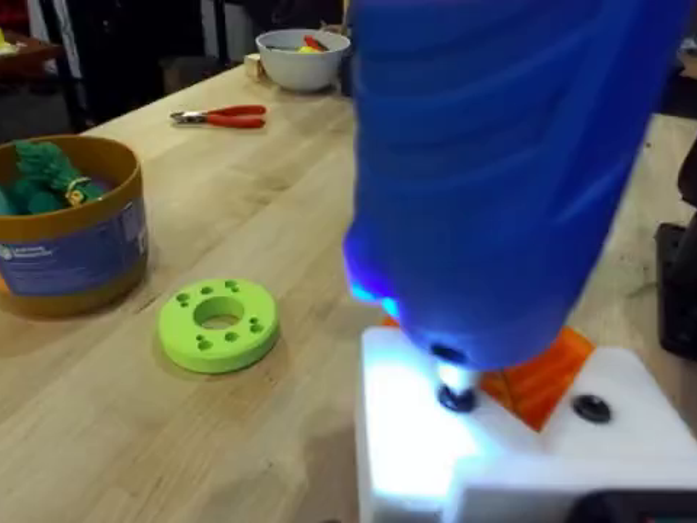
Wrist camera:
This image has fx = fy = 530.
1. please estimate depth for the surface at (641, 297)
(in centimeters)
46.8 cm.
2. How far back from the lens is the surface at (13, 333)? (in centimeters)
39.5 cm.
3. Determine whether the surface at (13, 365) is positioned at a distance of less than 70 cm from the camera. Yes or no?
Yes.
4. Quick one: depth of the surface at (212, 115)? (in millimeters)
748 mm.
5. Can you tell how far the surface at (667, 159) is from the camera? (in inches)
28.2 in.
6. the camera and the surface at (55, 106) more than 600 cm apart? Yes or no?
No.
